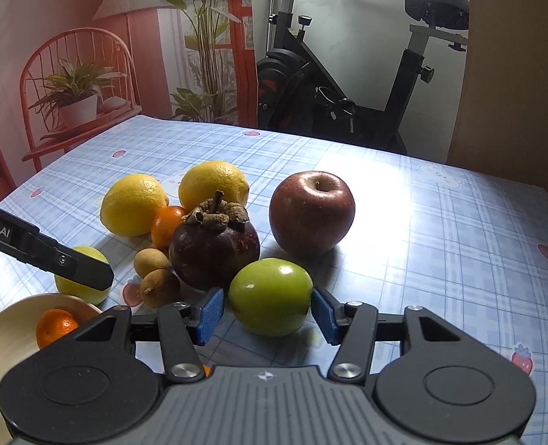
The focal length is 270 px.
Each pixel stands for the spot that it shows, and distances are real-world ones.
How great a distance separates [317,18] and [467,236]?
1.346 m

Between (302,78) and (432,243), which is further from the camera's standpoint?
(302,78)

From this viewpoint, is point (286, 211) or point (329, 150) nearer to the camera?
point (286, 211)

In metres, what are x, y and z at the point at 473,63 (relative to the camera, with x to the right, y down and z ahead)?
(0.344, -0.267, 0.317)

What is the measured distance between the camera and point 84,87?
658 millimetres

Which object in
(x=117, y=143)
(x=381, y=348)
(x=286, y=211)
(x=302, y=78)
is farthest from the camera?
(x=302, y=78)

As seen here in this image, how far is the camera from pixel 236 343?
6.34 inches

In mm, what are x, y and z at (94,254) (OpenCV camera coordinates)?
(-124, 22, 162)

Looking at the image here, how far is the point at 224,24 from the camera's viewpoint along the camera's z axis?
2.818 feet

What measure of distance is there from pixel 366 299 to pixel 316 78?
1.023m

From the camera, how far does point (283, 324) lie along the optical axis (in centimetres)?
12.3

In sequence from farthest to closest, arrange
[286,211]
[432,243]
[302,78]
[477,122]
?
[302,78] → [477,122] → [432,243] → [286,211]

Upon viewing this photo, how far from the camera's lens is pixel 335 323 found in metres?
0.091

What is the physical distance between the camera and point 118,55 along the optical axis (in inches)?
26.92

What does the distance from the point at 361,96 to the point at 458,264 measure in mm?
1183

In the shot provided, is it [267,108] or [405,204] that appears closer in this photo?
[405,204]

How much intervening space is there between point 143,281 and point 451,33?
93.9 cm

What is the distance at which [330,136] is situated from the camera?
43.04 inches

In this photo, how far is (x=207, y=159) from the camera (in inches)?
14.21

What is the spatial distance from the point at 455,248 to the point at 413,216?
0.056 metres

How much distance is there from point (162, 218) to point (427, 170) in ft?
1.076

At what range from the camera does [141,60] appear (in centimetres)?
74.7

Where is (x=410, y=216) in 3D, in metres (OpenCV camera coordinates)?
(0.136, -0.005, 0.253)
